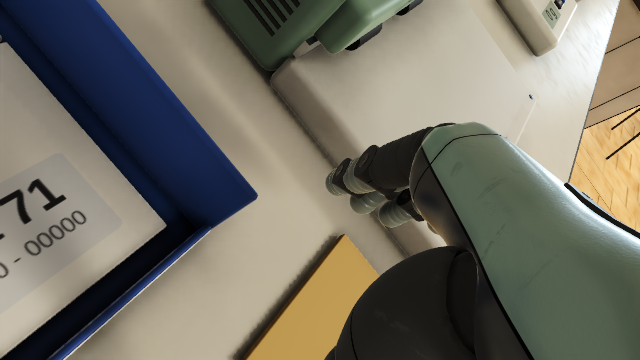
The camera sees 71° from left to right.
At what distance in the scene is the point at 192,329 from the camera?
0.212m

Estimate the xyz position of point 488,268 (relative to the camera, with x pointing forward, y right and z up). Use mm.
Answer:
(87, 33, -17)

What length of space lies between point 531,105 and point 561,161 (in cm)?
11.2

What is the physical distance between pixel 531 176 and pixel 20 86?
0.687 feet

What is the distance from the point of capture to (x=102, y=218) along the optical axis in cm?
19.9

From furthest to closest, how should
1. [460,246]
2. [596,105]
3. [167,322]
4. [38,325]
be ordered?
[596,105] > [167,322] > [38,325] > [460,246]

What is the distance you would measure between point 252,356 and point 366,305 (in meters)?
0.133

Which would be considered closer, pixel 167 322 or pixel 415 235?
pixel 167 322

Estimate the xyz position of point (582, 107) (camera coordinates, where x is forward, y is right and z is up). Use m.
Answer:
(0.651, 0.384, 0.106)

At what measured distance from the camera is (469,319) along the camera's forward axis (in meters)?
0.091

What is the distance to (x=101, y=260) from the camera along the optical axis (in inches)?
7.57

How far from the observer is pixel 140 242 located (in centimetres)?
20.5

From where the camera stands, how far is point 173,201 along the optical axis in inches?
8.77

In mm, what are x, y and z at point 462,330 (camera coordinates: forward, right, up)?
(92, 29, -31)

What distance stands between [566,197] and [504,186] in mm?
13

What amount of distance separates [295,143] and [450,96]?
0.515 feet

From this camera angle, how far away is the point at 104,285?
193mm

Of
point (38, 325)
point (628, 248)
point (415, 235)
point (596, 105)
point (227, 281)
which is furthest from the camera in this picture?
point (596, 105)

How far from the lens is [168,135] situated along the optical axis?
19.3 centimetres

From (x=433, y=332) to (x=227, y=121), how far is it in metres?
0.203

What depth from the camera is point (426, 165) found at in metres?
0.127

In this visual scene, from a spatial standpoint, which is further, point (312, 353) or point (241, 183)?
point (312, 353)
